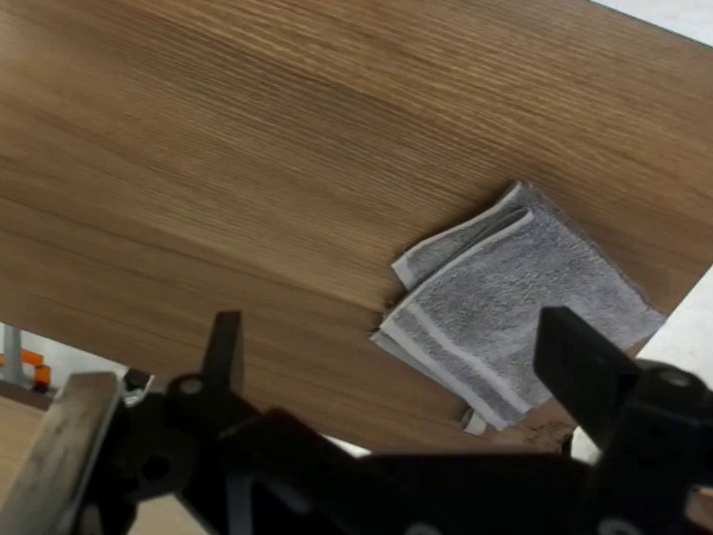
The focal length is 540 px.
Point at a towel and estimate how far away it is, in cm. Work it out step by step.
Pixel: (513, 262)
Edges: (436, 381), (586, 236)
Size in the image = √((586 − 436)² + (381 − 236)²) = 209 px
Actual size ≈ 18.6 cm
Distance = focal length × actual size / size in the image = 540 × 18.6 / 209 = 48.1 cm
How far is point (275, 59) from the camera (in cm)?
40.4
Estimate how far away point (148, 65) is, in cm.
41.9
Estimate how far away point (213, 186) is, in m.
0.463
